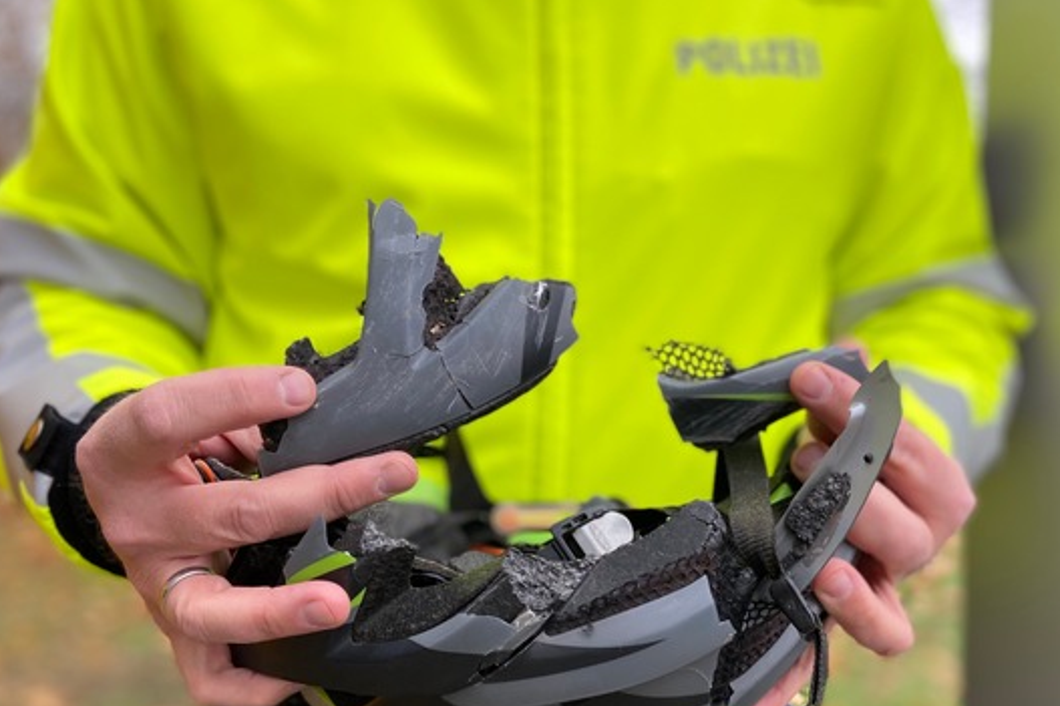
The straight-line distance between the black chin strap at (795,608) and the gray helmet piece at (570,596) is 9.7 centimeters.
